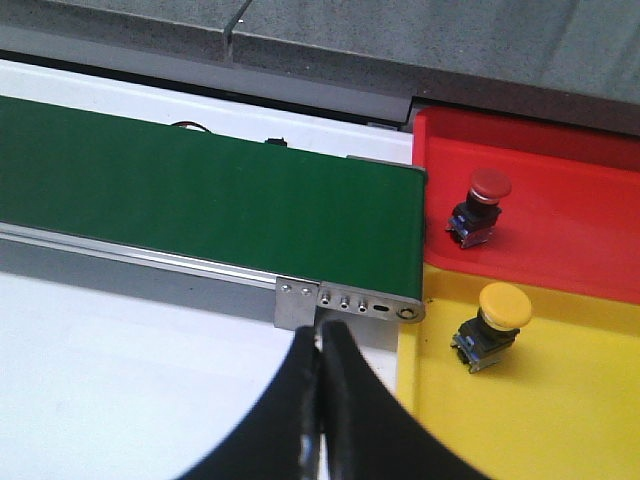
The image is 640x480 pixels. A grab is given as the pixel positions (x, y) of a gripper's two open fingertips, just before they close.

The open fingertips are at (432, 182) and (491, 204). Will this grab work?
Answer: No

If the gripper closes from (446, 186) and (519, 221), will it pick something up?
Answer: Yes

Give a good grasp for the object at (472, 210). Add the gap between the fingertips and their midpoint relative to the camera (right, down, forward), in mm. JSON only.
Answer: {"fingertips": [[451, 192], [512, 216]], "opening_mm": 59, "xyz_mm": [156, -23, 468]}

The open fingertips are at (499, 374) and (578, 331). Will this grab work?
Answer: No

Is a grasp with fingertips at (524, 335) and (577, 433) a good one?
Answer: No

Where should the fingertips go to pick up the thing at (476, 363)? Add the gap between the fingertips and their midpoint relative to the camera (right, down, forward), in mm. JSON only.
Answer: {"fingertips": [[458, 303], [529, 348]], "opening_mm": 59, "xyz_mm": [135, 74, 379]}

